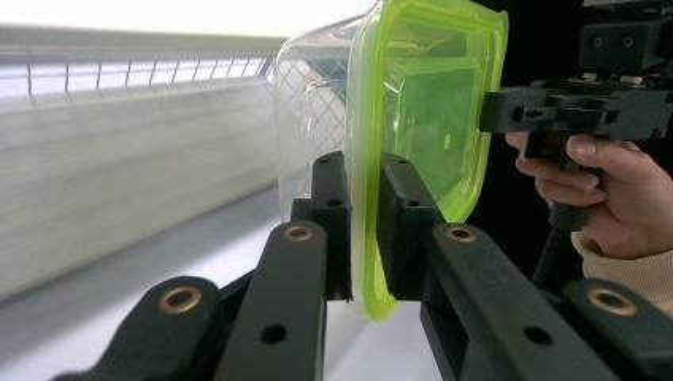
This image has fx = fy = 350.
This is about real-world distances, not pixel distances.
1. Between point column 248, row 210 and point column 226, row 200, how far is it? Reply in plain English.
They're about 0.027 m apart.
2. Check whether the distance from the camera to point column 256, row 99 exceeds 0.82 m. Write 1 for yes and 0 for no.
0
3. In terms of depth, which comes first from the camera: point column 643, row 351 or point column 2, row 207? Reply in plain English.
Looks like point column 643, row 351.
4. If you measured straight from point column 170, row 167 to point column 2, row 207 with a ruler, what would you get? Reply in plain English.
Estimated: 0.122 m.
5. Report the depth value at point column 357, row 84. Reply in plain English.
0.100 m.
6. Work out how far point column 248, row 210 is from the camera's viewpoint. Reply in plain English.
Maybe 0.366 m.
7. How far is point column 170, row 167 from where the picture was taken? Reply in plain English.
0.331 m or so.
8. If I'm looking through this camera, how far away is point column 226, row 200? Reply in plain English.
Point column 226, row 200 sits about 0.350 m away.
